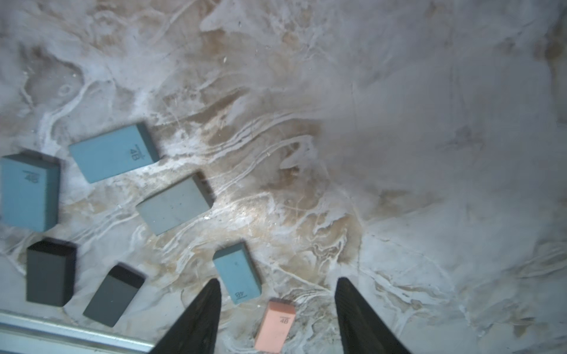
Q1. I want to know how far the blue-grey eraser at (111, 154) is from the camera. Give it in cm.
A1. About 12.5 cm.

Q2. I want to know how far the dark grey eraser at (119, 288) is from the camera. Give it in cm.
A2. About 15.1 cm.

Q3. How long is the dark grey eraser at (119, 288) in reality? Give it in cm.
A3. About 4.7 cm.

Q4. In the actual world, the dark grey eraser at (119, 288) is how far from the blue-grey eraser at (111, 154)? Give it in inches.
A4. About 3.8 in.

